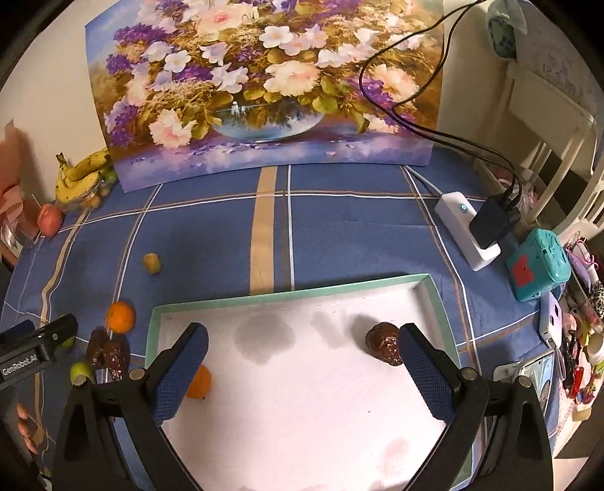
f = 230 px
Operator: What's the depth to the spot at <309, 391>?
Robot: 18.4 cm
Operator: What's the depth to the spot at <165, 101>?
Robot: 24.7 cm
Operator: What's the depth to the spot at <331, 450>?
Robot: 15.3 cm
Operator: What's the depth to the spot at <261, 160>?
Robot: 34.1 cm
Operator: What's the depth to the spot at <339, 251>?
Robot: 25.8 cm
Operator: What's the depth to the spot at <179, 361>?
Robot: 7.5 cm
